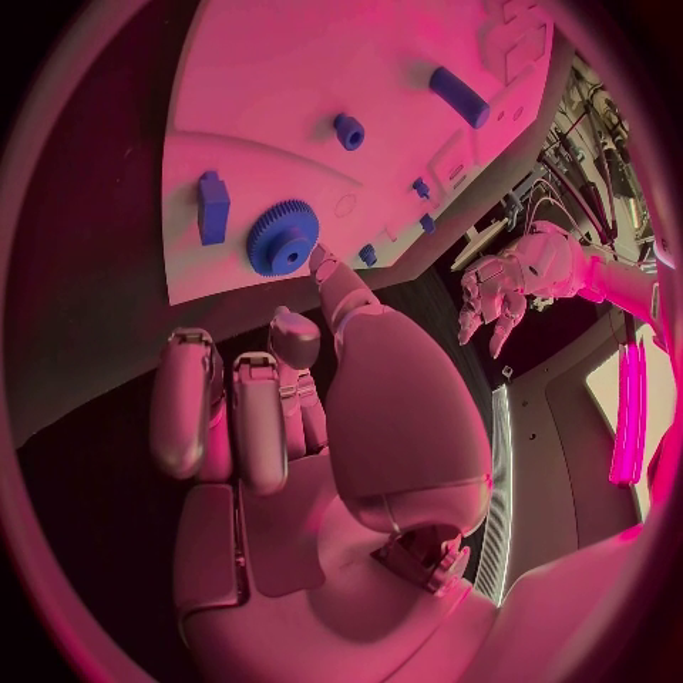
> camera to the point at <447, 194> distance pls
(in mm)
227 mm
> Quick one: depth of the point at <424, 228> (mm)?
272 mm
> Pick the farther one: the point at <187, 222> or the point at <306, 248>.
the point at <306, 248>
